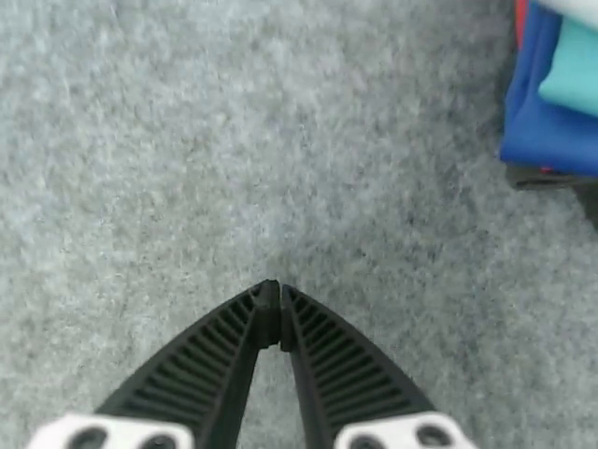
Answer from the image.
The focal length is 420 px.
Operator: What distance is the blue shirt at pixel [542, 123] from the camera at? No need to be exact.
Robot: 9 cm
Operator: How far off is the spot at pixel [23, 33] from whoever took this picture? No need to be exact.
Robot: 15 cm
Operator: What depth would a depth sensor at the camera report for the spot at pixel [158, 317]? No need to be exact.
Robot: 14 cm
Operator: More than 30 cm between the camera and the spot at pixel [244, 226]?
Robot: no
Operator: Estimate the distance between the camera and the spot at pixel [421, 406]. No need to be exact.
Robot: 8 cm
